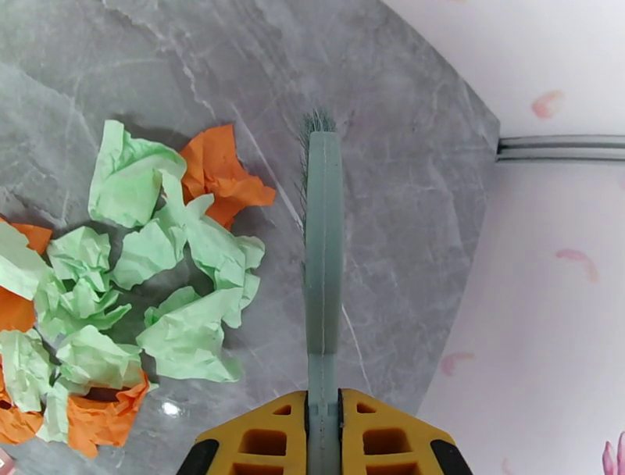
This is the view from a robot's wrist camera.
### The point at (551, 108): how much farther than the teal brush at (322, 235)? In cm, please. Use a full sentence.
Taking the teal brush at (322, 235) as the reference, the point at (551, 108) is farther away by 25.2 centimetres.

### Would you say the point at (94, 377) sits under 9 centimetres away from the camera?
no

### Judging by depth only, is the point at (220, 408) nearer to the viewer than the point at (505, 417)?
yes

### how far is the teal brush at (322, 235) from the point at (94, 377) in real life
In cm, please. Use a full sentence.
A string stretched from the point at (94, 377) to the teal brush at (322, 235) would measure 21.7 centimetres.

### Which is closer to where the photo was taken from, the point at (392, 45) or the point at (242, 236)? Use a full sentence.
Of the point at (242, 236) and the point at (392, 45), the one nearer the lens is the point at (242, 236).

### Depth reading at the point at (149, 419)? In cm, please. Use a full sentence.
The estimated depth of the point at (149, 419) from the camera is 21.1 centimetres.

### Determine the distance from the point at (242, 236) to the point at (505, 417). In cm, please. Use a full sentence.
distance from the point at (242, 236) to the point at (505, 417) is roughly 41.0 centimetres

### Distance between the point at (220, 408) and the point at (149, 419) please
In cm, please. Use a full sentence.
The vector from the point at (220, 408) to the point at (149, 419) has a length of 6.5 centimetres.

